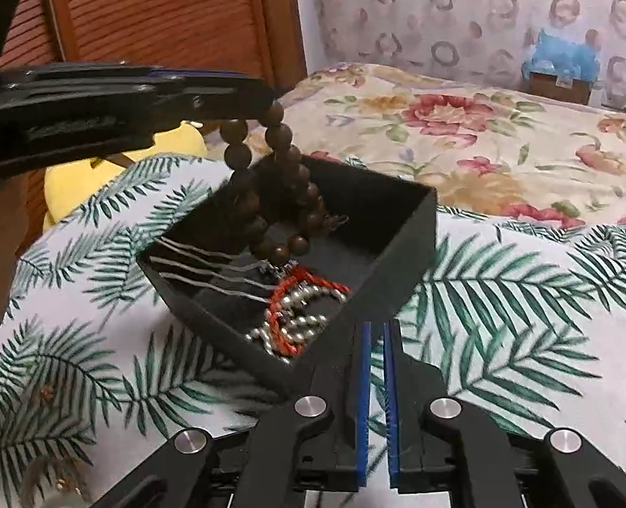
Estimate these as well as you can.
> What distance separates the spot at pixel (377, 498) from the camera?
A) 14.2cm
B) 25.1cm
A
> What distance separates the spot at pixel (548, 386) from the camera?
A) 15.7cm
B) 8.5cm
A
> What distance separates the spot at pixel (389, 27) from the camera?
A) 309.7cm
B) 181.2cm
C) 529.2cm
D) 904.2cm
B
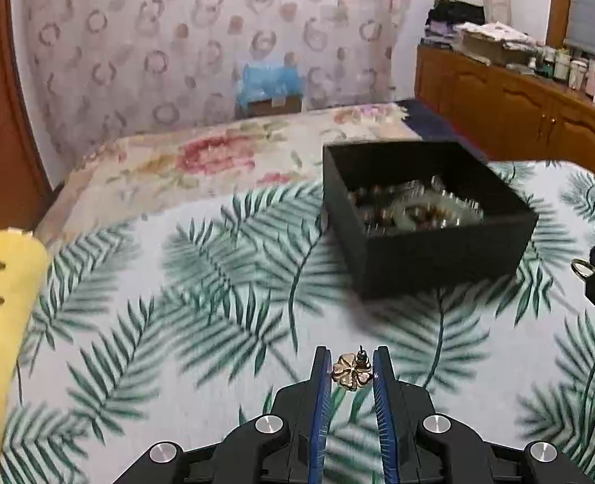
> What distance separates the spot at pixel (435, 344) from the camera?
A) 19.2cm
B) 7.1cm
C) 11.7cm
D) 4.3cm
A
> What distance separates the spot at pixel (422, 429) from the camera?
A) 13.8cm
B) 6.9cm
B
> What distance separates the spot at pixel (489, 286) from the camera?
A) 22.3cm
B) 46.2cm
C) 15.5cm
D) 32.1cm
A
